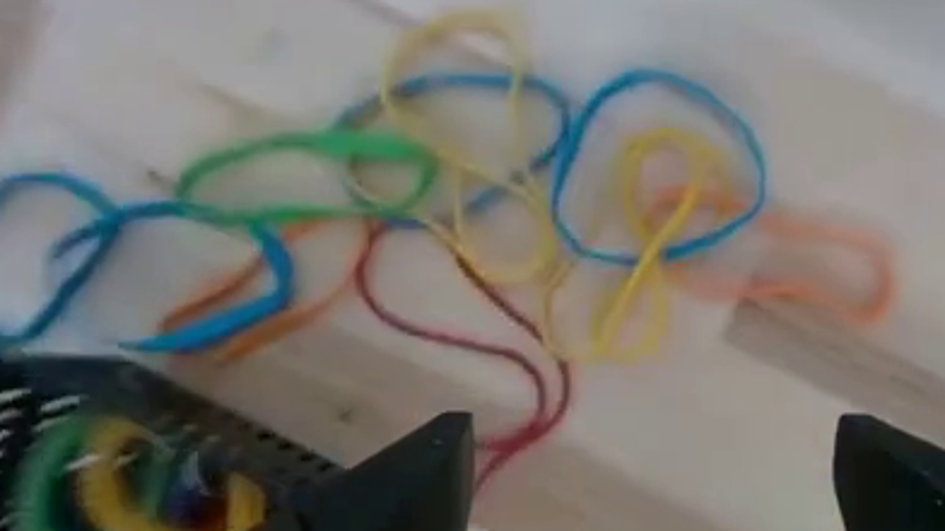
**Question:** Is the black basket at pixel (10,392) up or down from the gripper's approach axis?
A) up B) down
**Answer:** B)

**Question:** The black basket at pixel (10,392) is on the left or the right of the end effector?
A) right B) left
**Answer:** B)

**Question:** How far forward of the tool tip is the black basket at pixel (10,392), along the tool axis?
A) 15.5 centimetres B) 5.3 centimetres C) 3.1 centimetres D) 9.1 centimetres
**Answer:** D)

